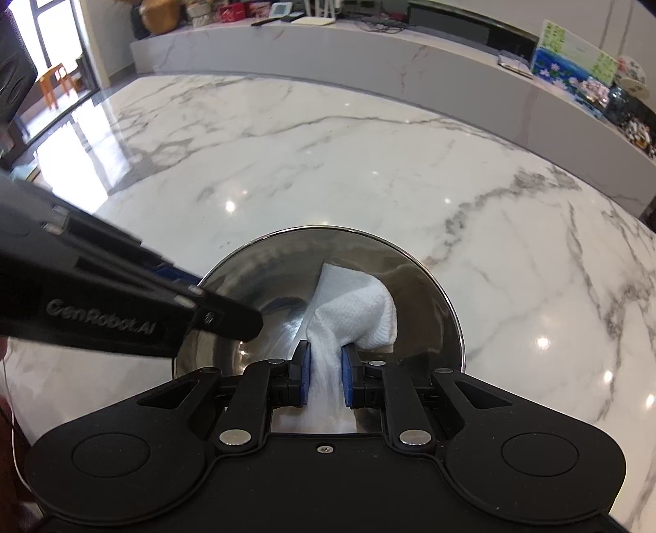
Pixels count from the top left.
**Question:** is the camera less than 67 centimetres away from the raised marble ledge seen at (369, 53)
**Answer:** No

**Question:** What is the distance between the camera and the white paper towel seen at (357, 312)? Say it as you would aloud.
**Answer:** Thirteen centimetres

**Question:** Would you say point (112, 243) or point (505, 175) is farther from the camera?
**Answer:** Point (505, 175)

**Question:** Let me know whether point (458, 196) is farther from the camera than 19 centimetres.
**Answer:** Yes

